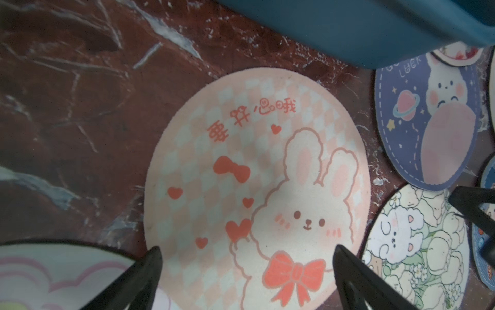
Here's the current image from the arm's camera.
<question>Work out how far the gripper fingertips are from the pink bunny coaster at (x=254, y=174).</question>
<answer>Estimated at 4.6 centimeters.</answer>
